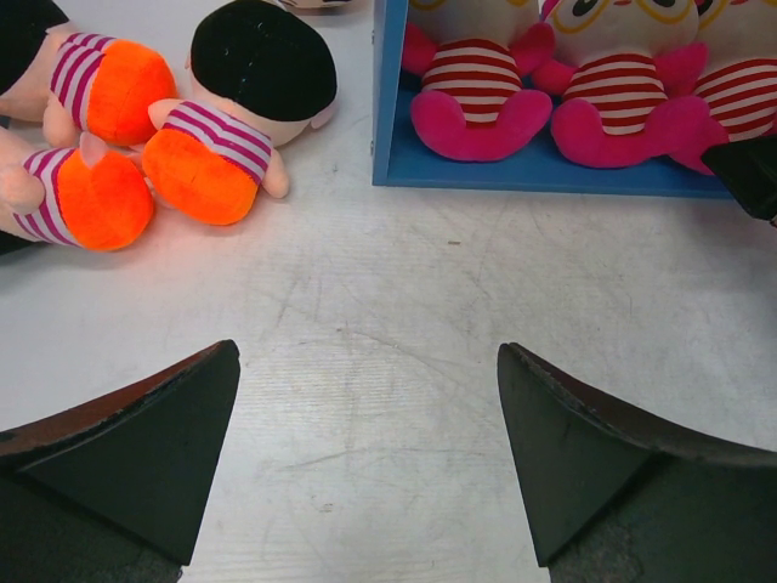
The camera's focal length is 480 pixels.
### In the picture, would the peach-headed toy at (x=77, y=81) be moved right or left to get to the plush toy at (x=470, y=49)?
right

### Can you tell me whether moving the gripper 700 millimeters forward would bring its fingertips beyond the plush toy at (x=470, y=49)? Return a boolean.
true

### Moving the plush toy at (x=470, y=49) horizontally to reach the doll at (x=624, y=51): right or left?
right

